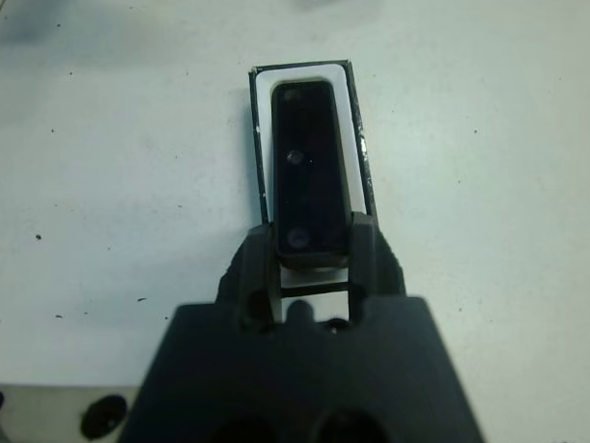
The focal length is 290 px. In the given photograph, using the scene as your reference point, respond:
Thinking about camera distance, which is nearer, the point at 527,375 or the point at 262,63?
the point at 527,375

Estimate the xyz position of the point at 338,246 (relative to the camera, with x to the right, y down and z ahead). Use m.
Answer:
(0.016, 0.010, 0.107)

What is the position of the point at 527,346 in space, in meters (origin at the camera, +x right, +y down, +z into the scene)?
(0.127, 0.068, 0.146)

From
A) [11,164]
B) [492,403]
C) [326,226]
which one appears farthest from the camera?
[11,164]

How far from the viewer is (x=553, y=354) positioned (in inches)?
5.69

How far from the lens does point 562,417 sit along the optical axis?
0.136 meters

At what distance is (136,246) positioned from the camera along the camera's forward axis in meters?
0.157

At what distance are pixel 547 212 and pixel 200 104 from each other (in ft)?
0.722

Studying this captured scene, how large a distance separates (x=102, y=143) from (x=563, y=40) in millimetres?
321

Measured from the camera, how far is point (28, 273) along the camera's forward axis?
0.152m

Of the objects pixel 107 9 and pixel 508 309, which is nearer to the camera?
pixel 508 309

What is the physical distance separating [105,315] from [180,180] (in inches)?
3.13

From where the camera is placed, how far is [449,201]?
6.56 inches

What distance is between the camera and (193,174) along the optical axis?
0.168m

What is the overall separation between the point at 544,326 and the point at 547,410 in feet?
0.143

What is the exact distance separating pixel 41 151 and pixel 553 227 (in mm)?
304

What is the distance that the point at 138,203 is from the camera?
16.3 centimetres

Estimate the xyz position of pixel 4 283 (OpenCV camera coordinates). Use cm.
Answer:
(-15.2, 3.2, 15.1)

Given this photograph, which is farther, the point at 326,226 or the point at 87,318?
the point at 87,318

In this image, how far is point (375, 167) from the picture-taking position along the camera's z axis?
17.2cm

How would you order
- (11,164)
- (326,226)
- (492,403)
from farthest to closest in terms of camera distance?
(11,164), (492,403), (326,226)

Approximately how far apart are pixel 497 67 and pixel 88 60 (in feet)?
0.874

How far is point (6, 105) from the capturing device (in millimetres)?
178
